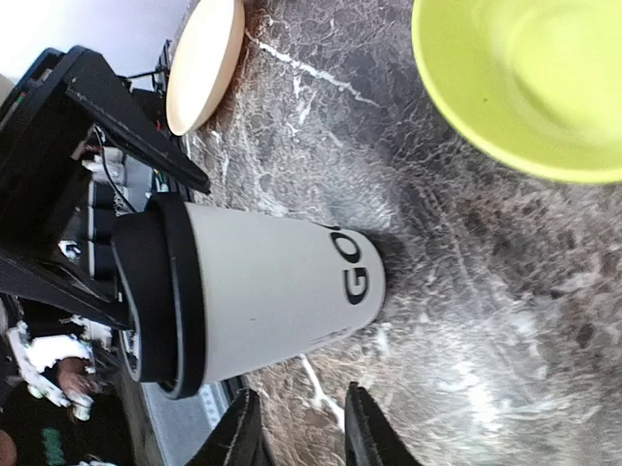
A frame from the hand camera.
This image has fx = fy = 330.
<question>Point to the coffee. If something is missing from the image, reply "skip".</question>
<answer><272, 291></answer>
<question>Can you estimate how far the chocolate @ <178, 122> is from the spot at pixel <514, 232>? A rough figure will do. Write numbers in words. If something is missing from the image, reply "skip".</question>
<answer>skip</answer>
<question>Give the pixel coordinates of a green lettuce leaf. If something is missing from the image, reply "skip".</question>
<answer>skip</answer>
